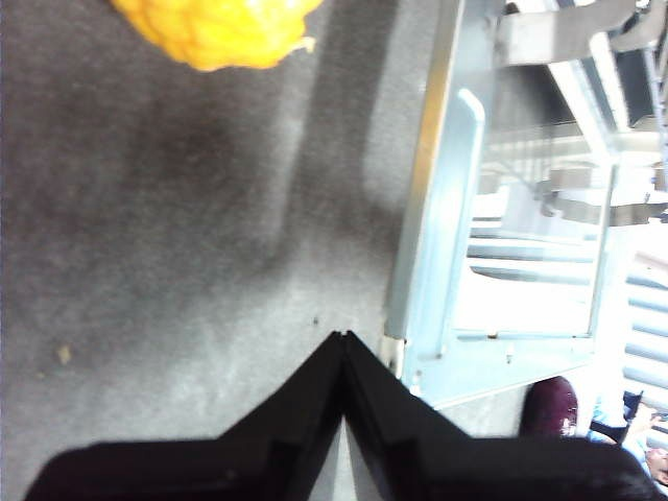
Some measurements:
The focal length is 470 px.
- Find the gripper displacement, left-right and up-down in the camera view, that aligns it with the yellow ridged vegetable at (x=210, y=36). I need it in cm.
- Left 2.7cm, up 7.8cm
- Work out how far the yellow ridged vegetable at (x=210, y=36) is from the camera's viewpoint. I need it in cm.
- 9.3cm
